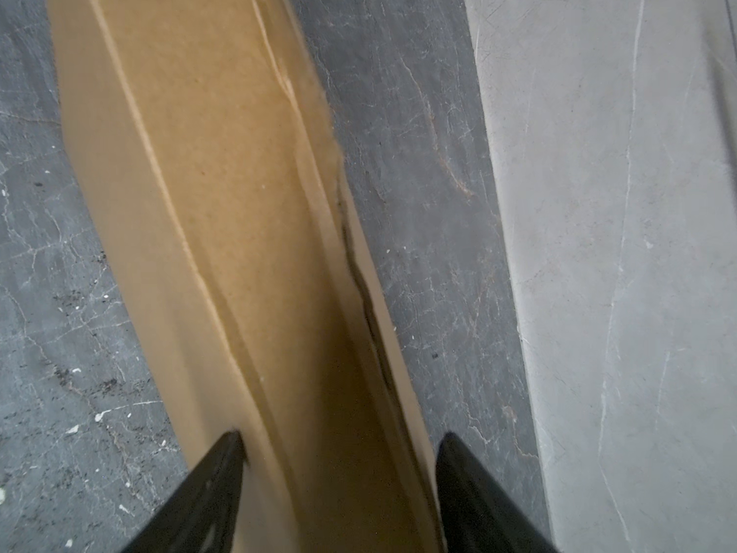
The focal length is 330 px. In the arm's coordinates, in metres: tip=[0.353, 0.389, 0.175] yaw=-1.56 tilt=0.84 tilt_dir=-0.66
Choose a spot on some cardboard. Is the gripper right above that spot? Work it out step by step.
Cardboard: pixel (201, 145)
Going straight down, the gripper lands at: (199, 368)
Offset right in the picture ≈ -0.042 m
Offset up in the picture ≈ 0.070 m
Picture right, in the arm's axes = (cos(yaw), sin(yaw)) = (cos(-1.56), sin(-1.56)) = (0.011, -1.000)
Picture up, in the arm's axes = (-sin(yaw), cos(yaw)) = (1.000, 0.011)
Move = offset right · picture right + offset up · picture up = -0.042 · (0.011, -1.000) + 0.070 · (1.000, 0.011) = (0.070, 0.043) m
New position = tip + move = (0.353, 0.389) + (0.070, 0.043) = (0.423, 0.432) m
Distance to move = √(0.070² + 0.043²) = 0.082 m
Lined up (within 0.02 m)? 0.082 ≥ 0.02, so no
